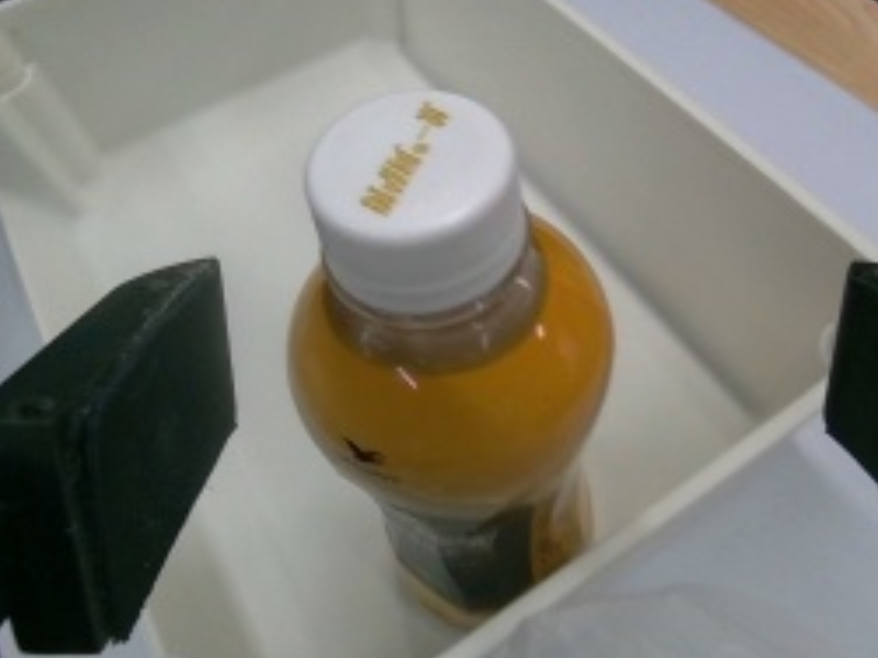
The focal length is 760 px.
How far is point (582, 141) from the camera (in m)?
0.29
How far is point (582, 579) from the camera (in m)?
0.15
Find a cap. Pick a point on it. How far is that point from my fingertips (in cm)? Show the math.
Where the fingertips would meet: pixel (548, 320), depth ≈ 11.2 cm
Cap: pixel (418, 180), depth ≈ 10.1 cm
Forward = object depth - fingertip depth = 10.1 - 11.2 = -1.1 cm
Right of the fingertips ≈ -1.8 cm
Down from the fingertips ≈ -1.9 cm
Straight-line distance = sqrt(forward^2 + right^2 + down^2) = sqrt((-1.1)^2 + (-1.8)^2 + (-1.9)^2) = 2.8 cm
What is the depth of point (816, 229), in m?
0.21
